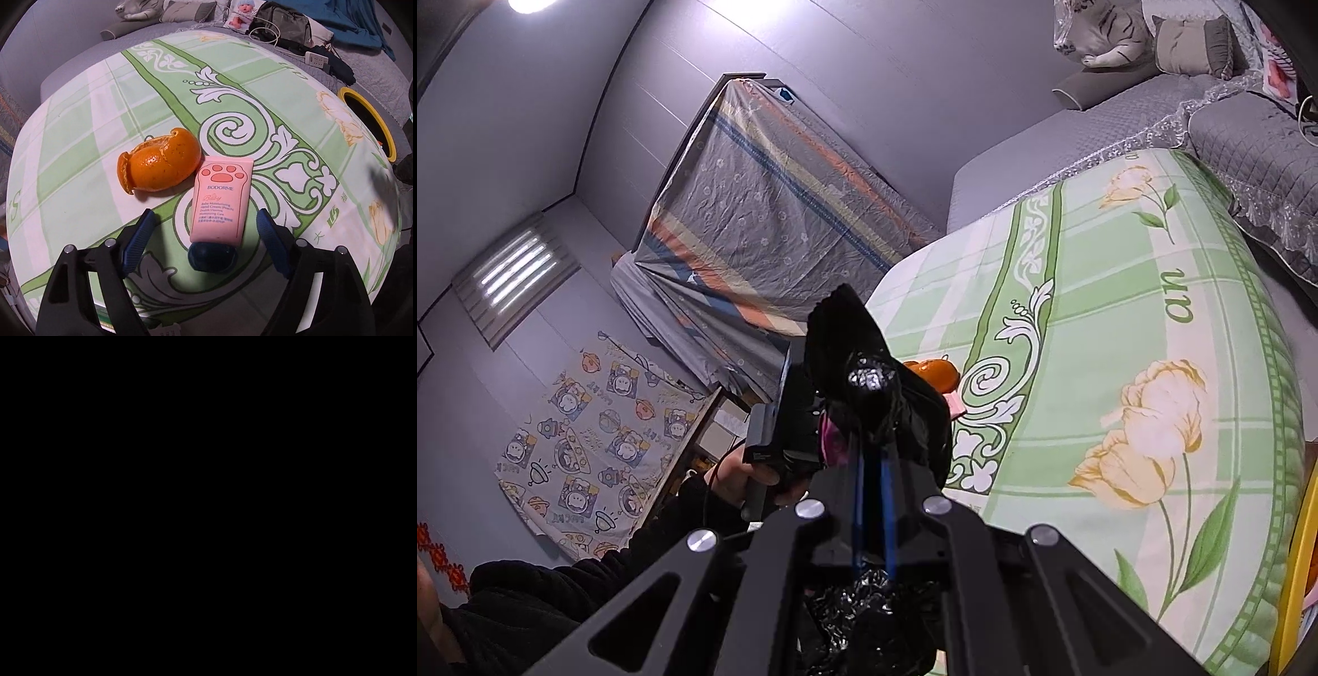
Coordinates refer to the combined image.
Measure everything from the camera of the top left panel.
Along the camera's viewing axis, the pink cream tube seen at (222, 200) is 11.4 centimetres out.
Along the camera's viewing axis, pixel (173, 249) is 10.7 centimetres out.
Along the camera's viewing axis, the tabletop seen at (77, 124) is 17.0 centimetres out.
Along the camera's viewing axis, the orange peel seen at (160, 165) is 11.0 centimetres out.
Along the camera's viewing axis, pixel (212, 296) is 8.9 centimetres out.
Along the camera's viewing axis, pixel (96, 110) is 18.0 centimetres out.
